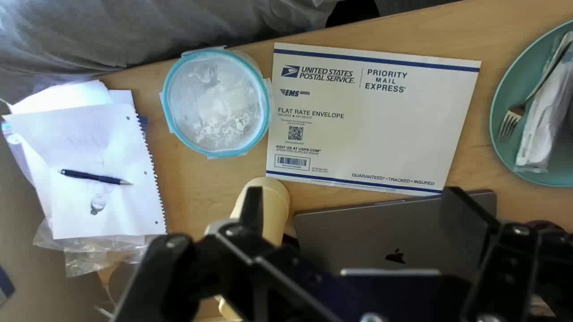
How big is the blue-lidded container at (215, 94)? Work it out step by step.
Real size ≈ 16.3 cm
Edges: (163, 108), (271, 97)
Size in pixels = sqrt((271 - 163)^2 + (108 - 97)^2) = 109 px
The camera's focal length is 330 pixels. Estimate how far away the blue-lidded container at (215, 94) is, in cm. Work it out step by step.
Distance = focal length * real size / size in pixels = 330 * 16.3 / 109 = 49.3 cm
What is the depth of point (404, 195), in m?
0.583
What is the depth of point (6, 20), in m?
0.427
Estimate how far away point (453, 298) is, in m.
0.087
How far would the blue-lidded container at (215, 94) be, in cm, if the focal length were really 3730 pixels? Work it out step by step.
Distance = focal length * real size / size in pixels = 3730 * 16.3 / 109 = 557.8 cm
